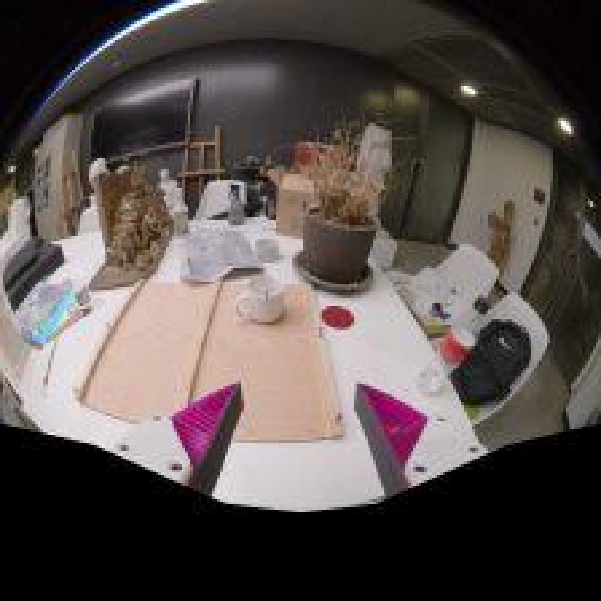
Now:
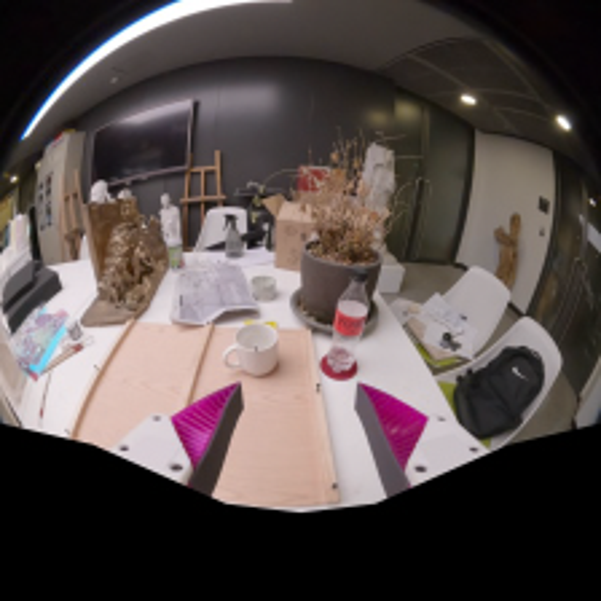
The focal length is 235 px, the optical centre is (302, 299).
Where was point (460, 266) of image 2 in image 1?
[452, 247]
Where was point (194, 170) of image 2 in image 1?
[193, 145]
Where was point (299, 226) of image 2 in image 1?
[300, 196]
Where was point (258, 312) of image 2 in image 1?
[263, 270]
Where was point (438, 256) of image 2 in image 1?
[431, 235]
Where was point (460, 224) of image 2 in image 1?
[454, 206]
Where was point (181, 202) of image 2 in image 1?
[179, 176]
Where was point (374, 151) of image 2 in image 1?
[372, 131]
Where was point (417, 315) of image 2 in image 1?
[408, 285]
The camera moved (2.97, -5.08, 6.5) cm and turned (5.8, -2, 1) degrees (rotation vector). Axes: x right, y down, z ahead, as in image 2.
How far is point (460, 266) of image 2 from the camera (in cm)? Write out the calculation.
In image 1: (452, 247)
Lens distortion: too large to triangulate
Depth by eye ≈ 341.8 cm
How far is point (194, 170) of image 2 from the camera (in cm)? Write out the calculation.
In image 1: (193, 145)
Lens distortion: too large to triangulate
Depth by eye ≈ 201.7 cm
